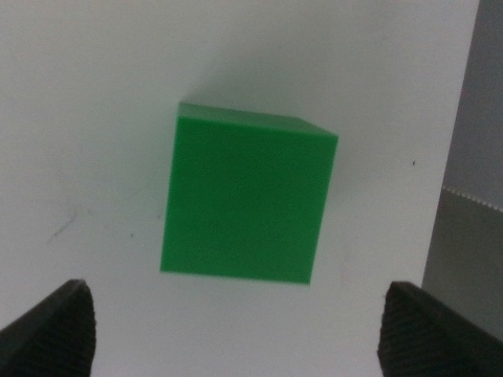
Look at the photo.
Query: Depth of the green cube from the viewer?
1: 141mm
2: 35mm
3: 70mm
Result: 1
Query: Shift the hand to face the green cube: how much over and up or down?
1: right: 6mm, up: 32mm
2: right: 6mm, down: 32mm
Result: 1
